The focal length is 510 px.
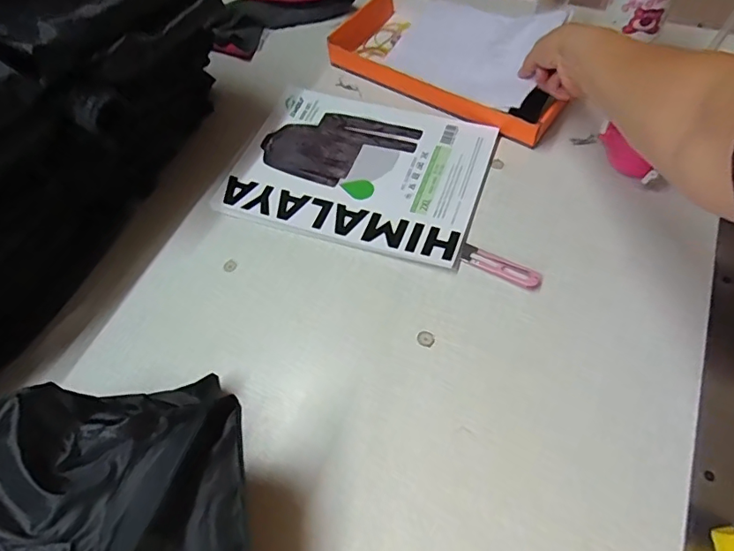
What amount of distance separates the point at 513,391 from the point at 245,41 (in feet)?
1.98

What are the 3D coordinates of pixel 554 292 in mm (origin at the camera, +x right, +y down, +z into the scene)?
(187, 17, 506)

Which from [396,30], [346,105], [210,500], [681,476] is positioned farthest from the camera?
[396,30]

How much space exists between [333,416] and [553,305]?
0.24 m

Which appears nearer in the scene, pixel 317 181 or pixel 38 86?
pixel 38 86

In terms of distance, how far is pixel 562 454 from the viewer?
42.7 cm

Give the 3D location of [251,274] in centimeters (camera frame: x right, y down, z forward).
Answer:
(-12.1, -0.1, 53.5)

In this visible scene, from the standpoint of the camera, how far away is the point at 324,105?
65.8 centimetres

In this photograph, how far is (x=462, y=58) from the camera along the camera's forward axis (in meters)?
0.69

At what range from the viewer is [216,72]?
2.313ft

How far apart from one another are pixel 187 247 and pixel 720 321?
0.54 metres

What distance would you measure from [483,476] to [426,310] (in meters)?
0.16

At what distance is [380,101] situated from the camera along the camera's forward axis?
2.184 ft

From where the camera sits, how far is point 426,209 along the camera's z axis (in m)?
0.56

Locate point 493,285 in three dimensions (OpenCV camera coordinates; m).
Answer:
(0.128, 0.010, 0.512)

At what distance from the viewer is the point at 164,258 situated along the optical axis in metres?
0.56

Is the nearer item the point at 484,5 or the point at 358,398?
the point at 358,398

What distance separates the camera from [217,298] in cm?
52.8

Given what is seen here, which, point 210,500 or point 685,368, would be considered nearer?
point 210,500

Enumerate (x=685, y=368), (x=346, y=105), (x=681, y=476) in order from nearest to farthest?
1. (x=681, y=476)
2. (x=685, y=368)
3. (x=346, y=105)

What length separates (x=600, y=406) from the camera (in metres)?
0.45

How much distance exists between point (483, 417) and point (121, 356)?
35.1 cm

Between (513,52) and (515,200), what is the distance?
20.6cm
